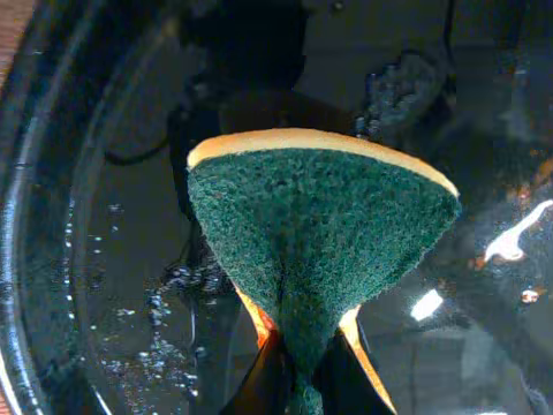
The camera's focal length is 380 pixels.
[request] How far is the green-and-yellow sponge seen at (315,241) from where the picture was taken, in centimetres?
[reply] 8.4
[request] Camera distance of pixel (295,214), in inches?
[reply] 3.4
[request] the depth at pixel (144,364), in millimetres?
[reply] 153
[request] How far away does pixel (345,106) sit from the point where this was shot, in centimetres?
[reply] 11.5
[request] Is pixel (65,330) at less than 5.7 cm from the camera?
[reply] no
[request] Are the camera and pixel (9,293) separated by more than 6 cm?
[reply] yes
